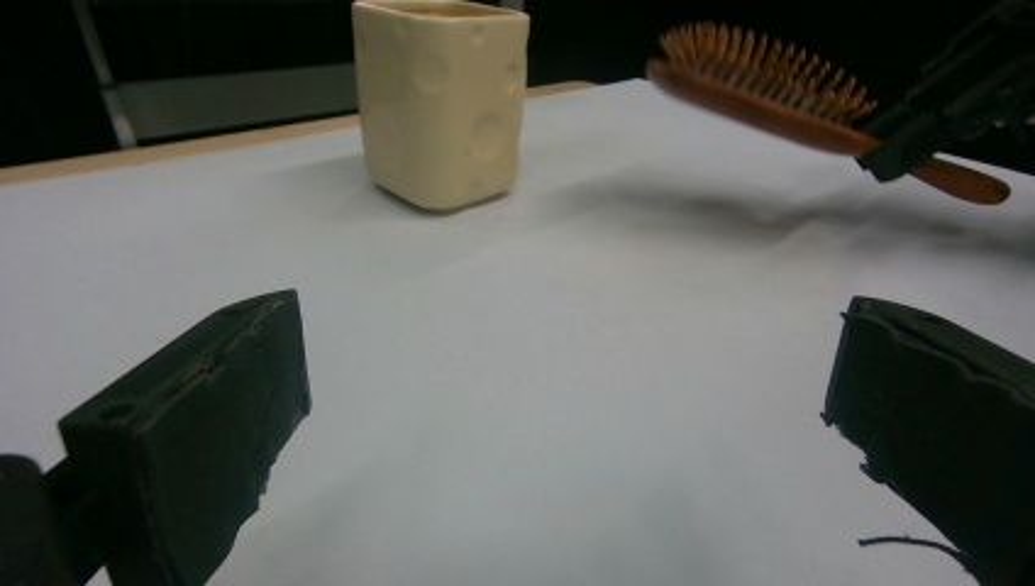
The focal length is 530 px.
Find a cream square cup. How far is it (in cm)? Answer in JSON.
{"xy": [440, 47], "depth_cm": 27.1}
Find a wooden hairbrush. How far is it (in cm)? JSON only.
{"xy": [743, 74], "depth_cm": 29.6}
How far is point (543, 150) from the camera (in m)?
0.446
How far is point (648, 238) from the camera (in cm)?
32.3
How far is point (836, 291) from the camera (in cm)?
28.6
